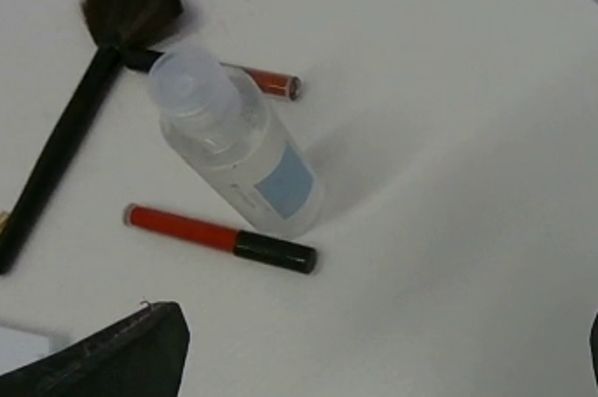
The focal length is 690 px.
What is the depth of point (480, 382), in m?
0.292
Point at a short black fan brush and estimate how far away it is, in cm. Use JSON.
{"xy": [129, 13], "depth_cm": 39.3}
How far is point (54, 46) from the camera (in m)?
0.409
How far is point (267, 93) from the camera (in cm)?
36.1
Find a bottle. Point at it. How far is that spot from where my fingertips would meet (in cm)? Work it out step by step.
Where the fingertips would meet: pixel (384, 319), depth ≈ 14.9 cm
Bottle: pixel (222, 122), depth ≈ 24.3 cm
Forward = object depth − fingertip depth = 24.3 − 14.9 = 9.4 cm
Right of the fingertips ≈ -5.7 cm
Down from the fingertips ≈ -5.6 cm
Straight-line distance = √(forward² + right² + down²) = √(9.4² + (-5.7)² + (-5.6)²) = 12.3 cm
